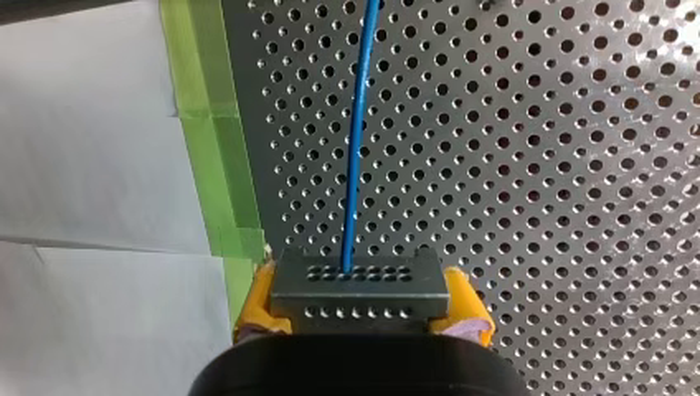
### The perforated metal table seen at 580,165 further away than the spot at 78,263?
No.

